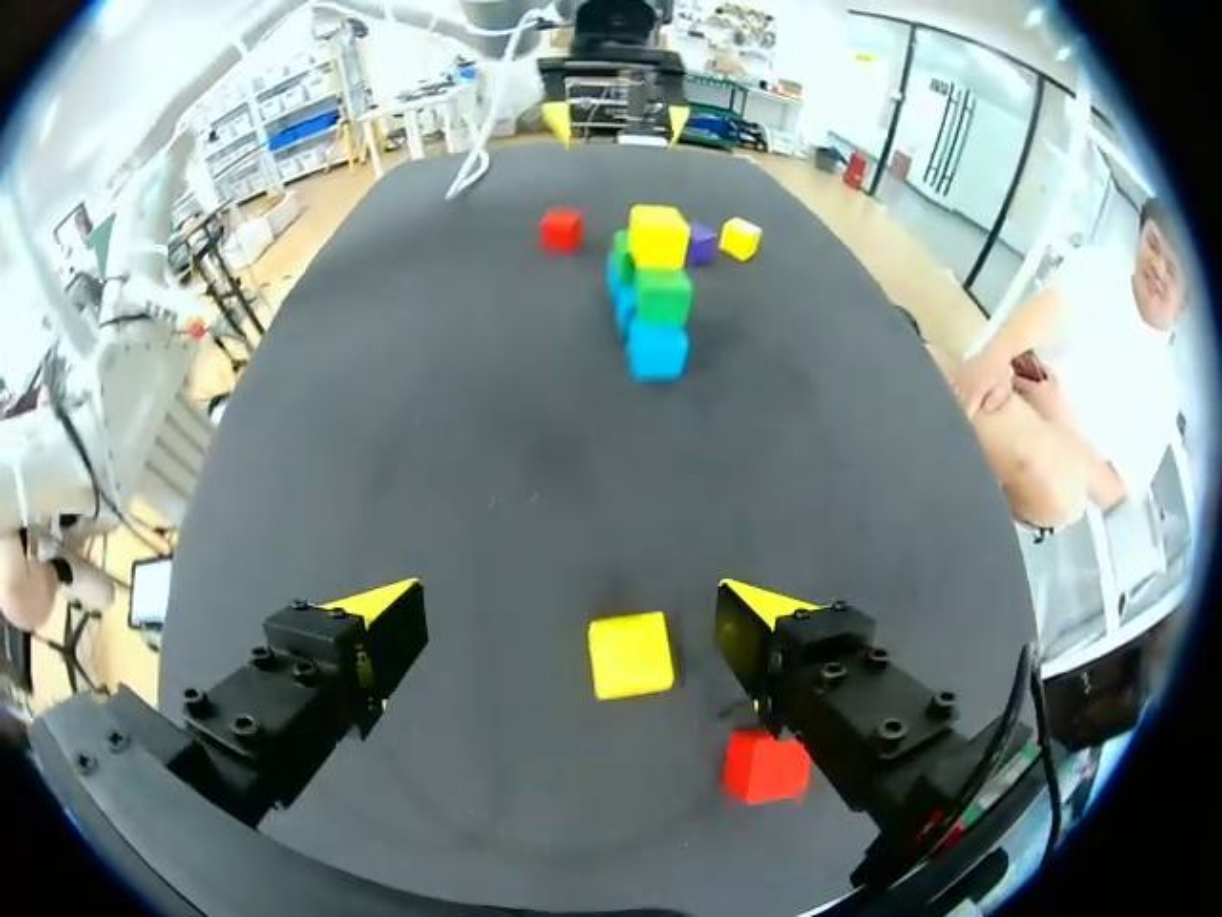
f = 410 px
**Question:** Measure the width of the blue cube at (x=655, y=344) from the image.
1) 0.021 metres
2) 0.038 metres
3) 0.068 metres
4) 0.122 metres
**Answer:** 2

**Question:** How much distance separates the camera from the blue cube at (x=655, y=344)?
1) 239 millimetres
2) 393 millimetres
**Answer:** 1

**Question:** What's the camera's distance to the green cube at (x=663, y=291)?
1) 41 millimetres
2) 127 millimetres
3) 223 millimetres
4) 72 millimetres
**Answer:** 3

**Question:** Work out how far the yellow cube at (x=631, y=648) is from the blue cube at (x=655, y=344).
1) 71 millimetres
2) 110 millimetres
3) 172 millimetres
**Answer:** 3

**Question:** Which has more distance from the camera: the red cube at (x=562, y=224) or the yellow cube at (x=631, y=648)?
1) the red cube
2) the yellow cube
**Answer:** 1

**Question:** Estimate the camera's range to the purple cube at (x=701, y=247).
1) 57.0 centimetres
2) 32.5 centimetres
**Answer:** 2

